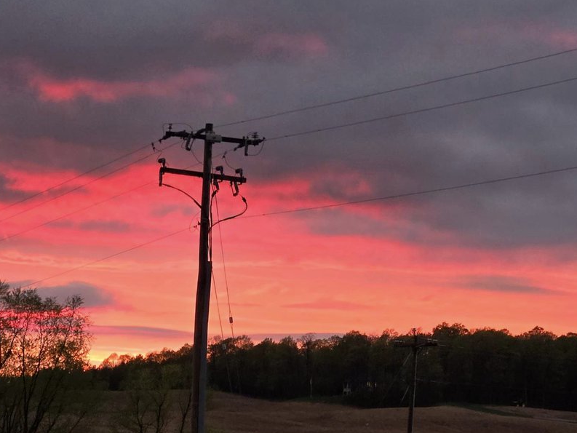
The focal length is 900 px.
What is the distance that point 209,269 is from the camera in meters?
28.1

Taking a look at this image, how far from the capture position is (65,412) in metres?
59.1

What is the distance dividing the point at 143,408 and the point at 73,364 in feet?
58.8

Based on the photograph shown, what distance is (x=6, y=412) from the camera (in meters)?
57.6

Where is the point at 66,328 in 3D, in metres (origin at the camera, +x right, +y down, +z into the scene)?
(-13.93, 7.06, 57.43)

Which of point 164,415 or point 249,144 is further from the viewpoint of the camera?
point 164,415

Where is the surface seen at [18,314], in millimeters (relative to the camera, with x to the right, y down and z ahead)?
(-16353, 5933, 55616)

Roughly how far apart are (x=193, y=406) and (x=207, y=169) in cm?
744

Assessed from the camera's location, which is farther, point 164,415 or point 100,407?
point 164,415

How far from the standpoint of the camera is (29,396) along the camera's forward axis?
57.3 meters

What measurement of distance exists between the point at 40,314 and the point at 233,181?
30017 millimetres

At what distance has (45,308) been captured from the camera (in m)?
56.3

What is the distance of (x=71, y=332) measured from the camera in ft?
190

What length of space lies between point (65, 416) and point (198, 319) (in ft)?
127

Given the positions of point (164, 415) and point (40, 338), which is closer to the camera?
point (40, 338)

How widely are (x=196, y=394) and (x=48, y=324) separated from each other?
32.6 m

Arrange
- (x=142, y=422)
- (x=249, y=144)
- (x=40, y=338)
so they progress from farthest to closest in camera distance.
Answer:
(x=142, y=422)
(x=40, y=338)
(x=249, y=144)

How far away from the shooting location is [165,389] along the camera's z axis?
75.7 meters

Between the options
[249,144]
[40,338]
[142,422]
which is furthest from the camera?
[142,422]

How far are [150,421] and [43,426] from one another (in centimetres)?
1718

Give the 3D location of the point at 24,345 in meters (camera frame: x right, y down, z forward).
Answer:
(-16.17, 7.91, 56.14)

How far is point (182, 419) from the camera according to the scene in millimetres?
73705

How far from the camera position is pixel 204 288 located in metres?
27.7
